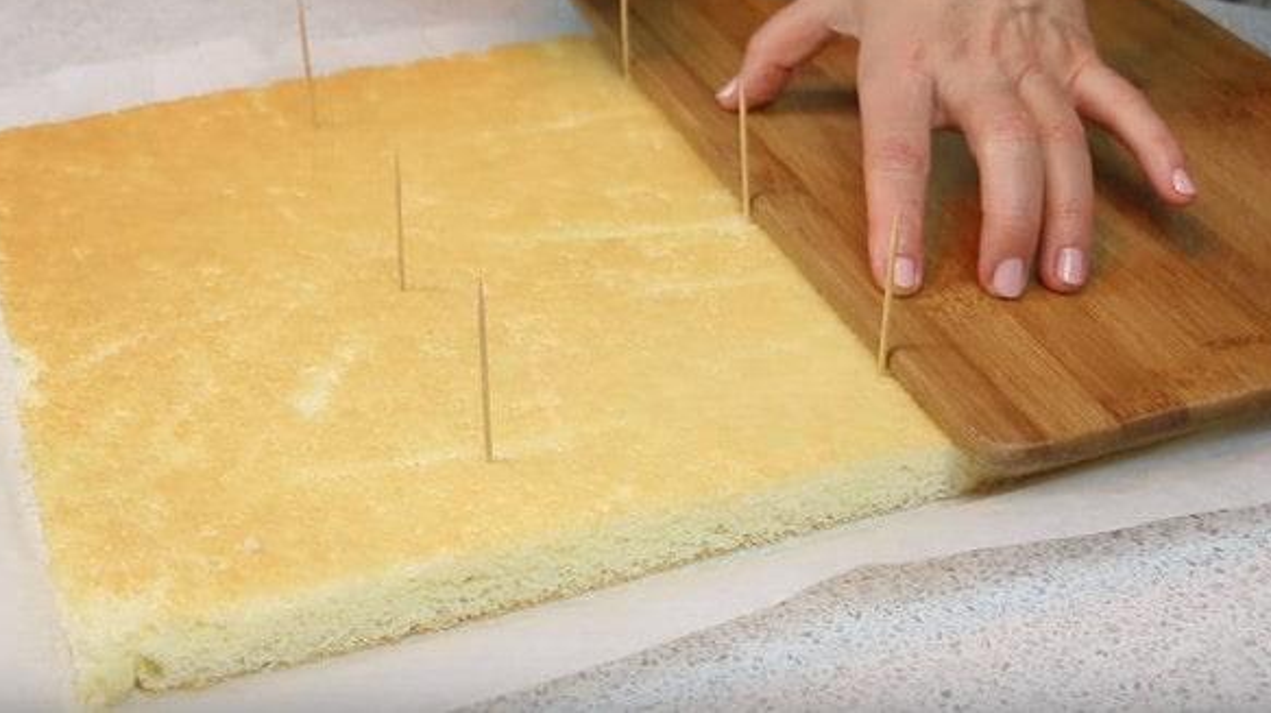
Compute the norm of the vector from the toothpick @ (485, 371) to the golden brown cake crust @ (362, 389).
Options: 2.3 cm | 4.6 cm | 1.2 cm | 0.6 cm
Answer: 4.6 cm
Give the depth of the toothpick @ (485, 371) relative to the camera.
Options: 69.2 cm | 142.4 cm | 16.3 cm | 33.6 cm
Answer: 69.2 cm
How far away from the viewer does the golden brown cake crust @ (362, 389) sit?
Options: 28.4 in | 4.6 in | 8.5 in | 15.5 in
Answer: 28.4 in
